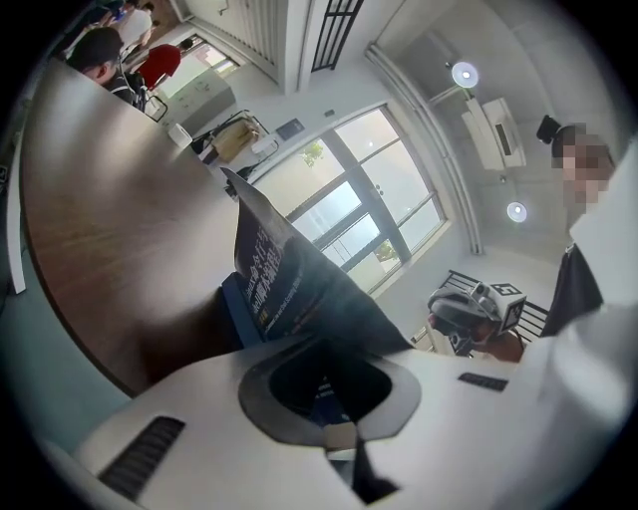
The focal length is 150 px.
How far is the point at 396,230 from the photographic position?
10.864ft

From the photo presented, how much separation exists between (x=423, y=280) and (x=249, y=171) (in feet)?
14.581

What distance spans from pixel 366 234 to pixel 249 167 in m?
2.584

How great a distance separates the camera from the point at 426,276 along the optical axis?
347.0 centimetres

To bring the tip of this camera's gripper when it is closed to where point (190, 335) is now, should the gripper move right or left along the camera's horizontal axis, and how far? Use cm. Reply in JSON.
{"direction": "left", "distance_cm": 13.6}

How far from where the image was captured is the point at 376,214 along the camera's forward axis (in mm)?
3155

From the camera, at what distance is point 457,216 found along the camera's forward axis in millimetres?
3278

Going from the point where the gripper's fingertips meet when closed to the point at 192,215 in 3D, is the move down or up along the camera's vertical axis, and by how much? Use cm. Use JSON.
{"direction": "up", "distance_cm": 14.3}

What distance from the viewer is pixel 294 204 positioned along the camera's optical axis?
284.5 centimetres

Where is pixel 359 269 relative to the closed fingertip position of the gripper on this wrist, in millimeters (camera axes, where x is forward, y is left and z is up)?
(3288, -851, -246)

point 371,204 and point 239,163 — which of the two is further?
point 371,204

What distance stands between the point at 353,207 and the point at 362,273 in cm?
150.6

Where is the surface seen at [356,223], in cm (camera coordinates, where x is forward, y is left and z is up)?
(314.0, -73.6, 70.5)

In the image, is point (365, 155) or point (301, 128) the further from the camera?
point (365, 155)

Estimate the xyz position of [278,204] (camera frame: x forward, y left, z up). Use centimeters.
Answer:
(279.1, 84.4, 101.2)

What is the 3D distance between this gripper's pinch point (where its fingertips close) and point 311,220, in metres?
2.964

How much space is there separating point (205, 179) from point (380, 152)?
3.634 m

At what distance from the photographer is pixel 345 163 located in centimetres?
280.3

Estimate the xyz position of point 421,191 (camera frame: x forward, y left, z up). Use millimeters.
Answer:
(3291, -2543, 1667)

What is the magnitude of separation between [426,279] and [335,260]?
2512mm

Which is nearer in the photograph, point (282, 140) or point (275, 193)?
point (282, 140)

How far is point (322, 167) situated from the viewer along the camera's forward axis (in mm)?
2777

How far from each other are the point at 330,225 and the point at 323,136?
1.866 meters

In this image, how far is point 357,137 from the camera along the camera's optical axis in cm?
273.9

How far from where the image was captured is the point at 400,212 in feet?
10.799
